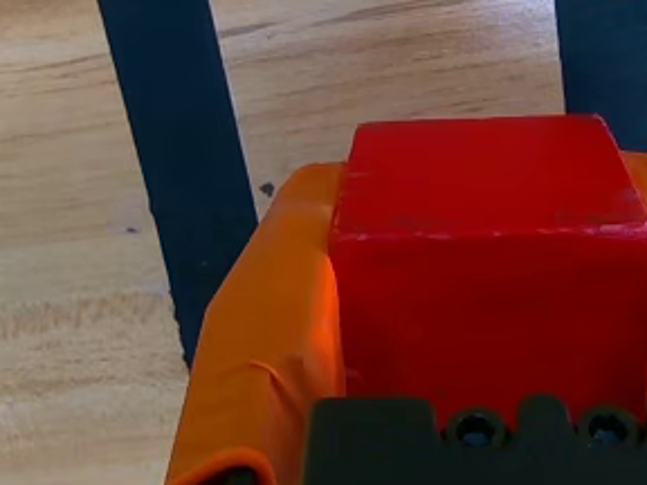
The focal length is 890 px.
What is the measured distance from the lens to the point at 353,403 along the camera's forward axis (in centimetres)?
8.4

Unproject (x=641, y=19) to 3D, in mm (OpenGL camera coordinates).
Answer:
(58, 41, -154)

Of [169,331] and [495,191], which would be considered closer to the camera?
[495,191]

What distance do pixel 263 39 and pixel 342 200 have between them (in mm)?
56

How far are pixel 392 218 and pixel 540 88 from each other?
0.06m

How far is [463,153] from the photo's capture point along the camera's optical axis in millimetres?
126

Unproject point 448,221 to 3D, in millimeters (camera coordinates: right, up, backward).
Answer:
(16, 3, -110)

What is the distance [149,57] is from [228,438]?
0.09 m

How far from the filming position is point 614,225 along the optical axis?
0.10 m

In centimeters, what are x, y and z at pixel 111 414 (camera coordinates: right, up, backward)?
(-4.4, -3.6, -19.7)

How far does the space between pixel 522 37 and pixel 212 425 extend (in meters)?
0.10

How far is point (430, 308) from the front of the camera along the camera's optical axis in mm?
113

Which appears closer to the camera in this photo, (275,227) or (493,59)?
(275,227)

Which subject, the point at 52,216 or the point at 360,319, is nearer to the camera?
the point at 360,319

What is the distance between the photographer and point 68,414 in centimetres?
19.8

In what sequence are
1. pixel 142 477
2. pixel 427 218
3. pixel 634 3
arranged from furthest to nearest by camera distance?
1. pixel 142 477
2. pixel 634 3
3. pixel 427 218

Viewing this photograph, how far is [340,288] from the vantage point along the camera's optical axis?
11.3 cm

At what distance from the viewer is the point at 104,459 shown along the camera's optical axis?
20.2cm

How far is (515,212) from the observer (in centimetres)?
10.9

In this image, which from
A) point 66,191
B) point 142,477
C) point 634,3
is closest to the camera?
point 634,3

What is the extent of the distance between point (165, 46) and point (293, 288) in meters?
0.07

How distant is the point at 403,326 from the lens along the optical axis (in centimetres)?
11.5

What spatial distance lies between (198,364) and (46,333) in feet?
0.32
